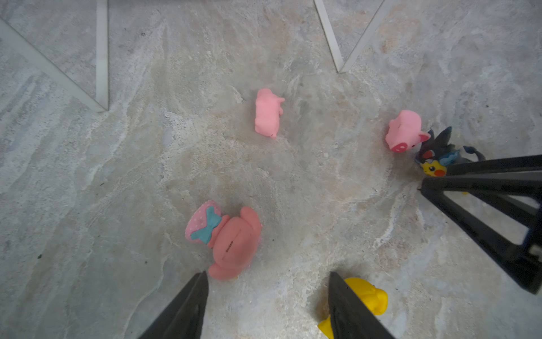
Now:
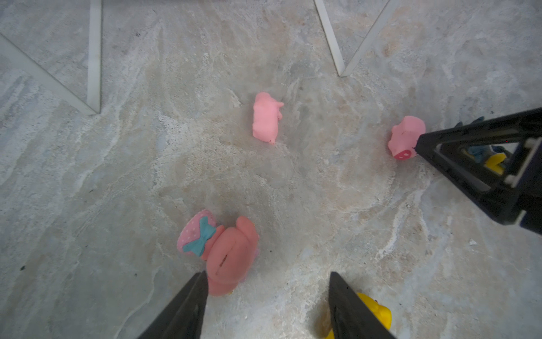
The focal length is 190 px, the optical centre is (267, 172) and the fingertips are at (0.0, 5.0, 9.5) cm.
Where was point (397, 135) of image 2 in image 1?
[393, 129]
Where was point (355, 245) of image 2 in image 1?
[353, 234]
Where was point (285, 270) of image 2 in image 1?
[287, 257]
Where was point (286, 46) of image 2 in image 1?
[286, 44]
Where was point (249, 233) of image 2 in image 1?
[253, 222]
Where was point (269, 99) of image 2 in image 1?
[270, 95]
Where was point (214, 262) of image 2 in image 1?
[220, 248]
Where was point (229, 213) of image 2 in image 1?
[234, 204]
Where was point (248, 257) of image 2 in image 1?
[252, 245]
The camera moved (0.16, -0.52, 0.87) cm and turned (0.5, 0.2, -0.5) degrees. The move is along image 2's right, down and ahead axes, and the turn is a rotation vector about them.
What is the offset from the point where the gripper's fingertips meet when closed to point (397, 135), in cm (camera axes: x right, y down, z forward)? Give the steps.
Match in image 1: (393, 129)
Lens distortion: small
Without the rotation = (393, 129) rotated by (-0.5, -0.2, 0.5) degrees = (392, 132)
Shift in x = 392 − 397 = -5 px, too small to triangulate
Depth by eye ≈ 20.6 cm
Right of the camera ≈ 14.2 cm
Down from the camera ≈ -3.7 cm
From the fingertips = (right, down, depth) − fingertips = (14.2, -3.7, 20.6) − (0.0, 5.0, 9.5) = (14.2, -8.7, 11.1) cm
Between the fingers? no
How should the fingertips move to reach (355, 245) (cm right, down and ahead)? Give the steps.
Match in image 1: (353, 234)
Lens distortion: small
Without the rotation = (353, 234) rotated by (-0.5, -0.2, 0.5) degrees = (352, 236)
Shift in y = 236 − 245 = -9 px, too small to triangulate
Depth by eye ≈ 18.9 cm
Right of the camera ≈ 8.8 cm
Down from the camera ≈ 6.8 cm
From the fingertips = (right, down, depth) − fingertips = (8.8, 6.8, 18.9) − (0.0, 5.0, 9.5) = (8.8, 1.8, 9.4) cm
Between the fingers? no
